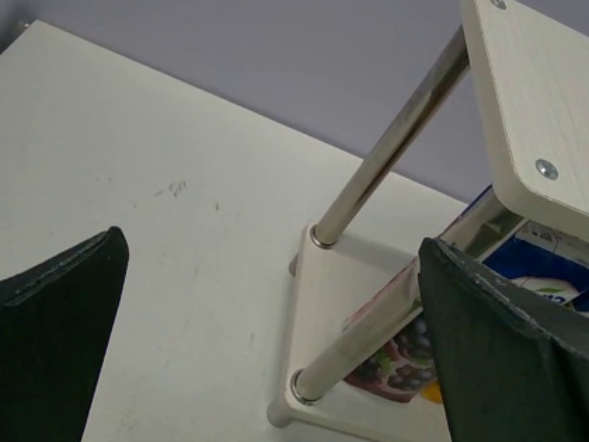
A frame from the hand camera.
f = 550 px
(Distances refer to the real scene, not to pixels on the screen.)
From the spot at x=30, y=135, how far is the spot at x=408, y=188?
48.0 cm.
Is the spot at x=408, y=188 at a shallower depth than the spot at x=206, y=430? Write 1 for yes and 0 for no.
0
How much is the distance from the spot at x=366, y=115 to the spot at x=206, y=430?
43.3 cm.
